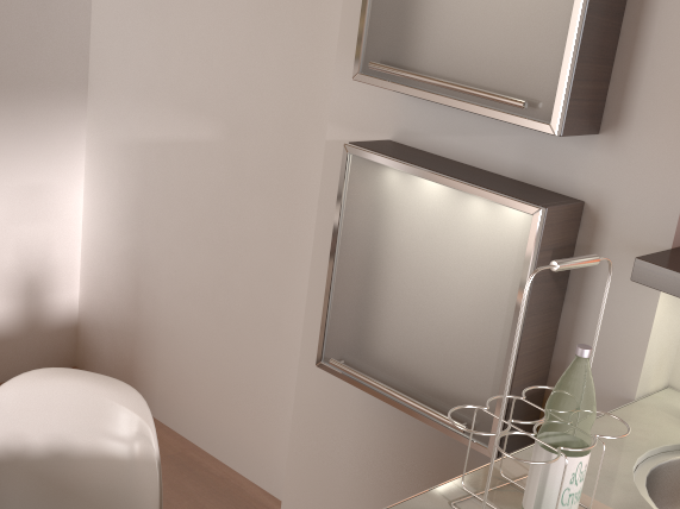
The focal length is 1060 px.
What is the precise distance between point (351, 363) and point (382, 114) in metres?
0.64

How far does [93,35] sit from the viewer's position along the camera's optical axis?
3.87 meters

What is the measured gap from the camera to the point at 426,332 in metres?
2.48

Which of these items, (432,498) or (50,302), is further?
(50,302)

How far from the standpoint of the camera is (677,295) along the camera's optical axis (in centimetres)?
202

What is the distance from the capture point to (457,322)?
2412 millimetres

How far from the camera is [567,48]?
212 centimetres

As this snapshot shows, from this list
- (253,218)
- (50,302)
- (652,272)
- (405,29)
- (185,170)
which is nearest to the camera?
(652,272)

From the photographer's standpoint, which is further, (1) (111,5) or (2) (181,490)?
(1) (111,5)

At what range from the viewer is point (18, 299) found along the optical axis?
3982mm

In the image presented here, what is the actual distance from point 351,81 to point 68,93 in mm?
1496

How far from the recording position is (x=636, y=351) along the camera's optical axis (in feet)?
7.44

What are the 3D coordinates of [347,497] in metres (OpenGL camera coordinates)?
(0.02, -0.70, -2.99)

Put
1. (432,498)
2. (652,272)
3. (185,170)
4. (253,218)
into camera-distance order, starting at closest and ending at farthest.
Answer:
1. (432,498)
2. (652,272)
3. (253,218)
4. (185,170)

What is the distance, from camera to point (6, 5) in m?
3.63

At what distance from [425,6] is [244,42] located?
104 centimetres

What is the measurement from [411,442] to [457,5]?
115 centimetres

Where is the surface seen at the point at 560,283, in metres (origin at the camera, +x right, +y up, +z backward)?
(0.49, -0.07, -2.35)

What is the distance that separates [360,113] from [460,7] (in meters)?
0.54

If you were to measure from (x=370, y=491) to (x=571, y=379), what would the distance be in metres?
1.39

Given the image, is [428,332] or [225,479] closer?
[428,332]

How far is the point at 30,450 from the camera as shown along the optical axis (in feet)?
7.25

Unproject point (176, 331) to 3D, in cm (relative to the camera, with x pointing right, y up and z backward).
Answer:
(-57, -27, -374)
